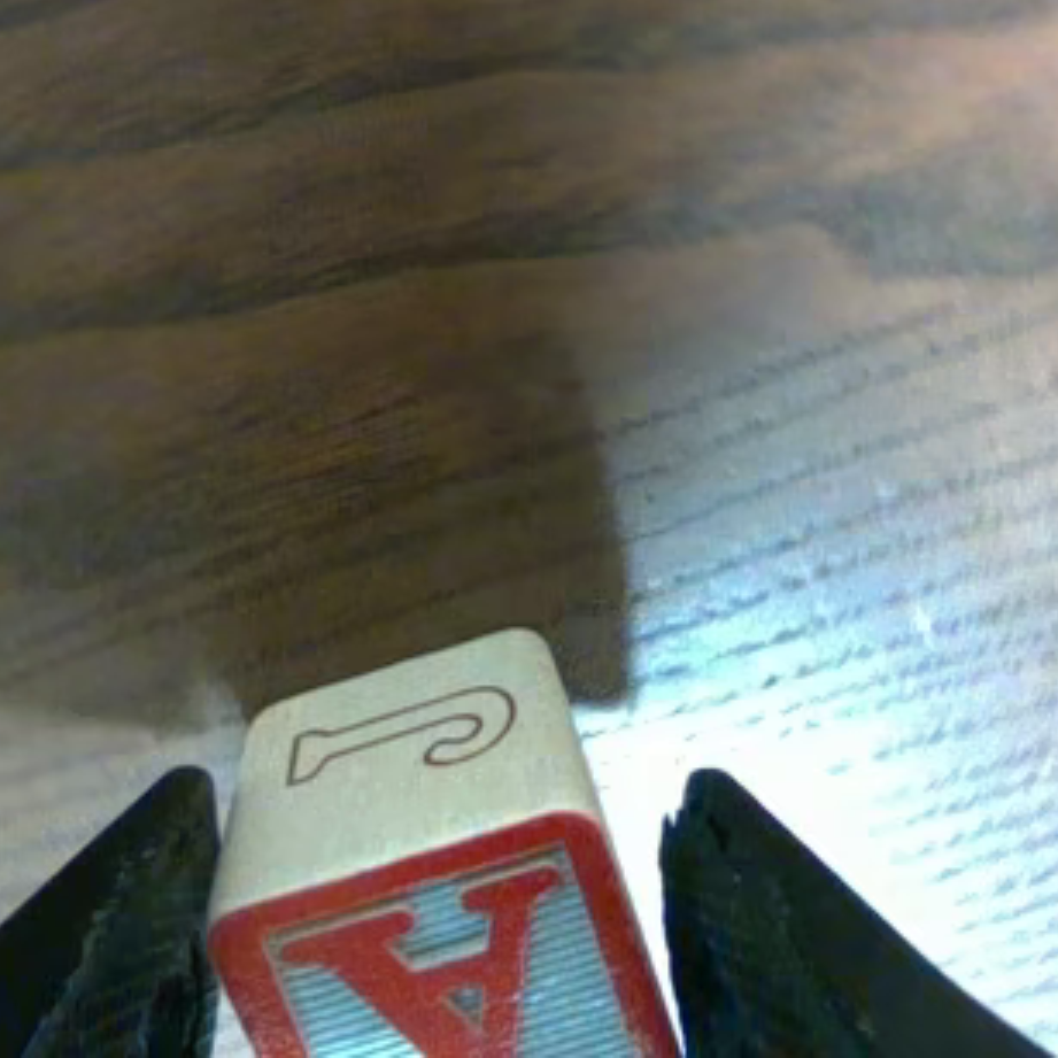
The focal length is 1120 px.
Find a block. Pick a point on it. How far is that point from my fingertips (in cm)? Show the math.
Where the fingertips would meet: pixel (423, 835), depth ≈ 9.5 cm
Block: pixel (422, 914), depth ≈ 7.9 cm
Ahead = object depth − fingertip depth = 7.9 − 9.5 = -1.6 cm
Right of the fingertips ≈ 0.0 cm
Down from the fingertips ≈ 0.0 cm
Distance = √(ahead² + right² + down²) = √((-1.6)² + 0.0² + 0.0²) = 1.6 cm
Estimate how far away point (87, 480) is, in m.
0.100
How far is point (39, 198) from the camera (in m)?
0.094
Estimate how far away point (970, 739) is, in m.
0.111
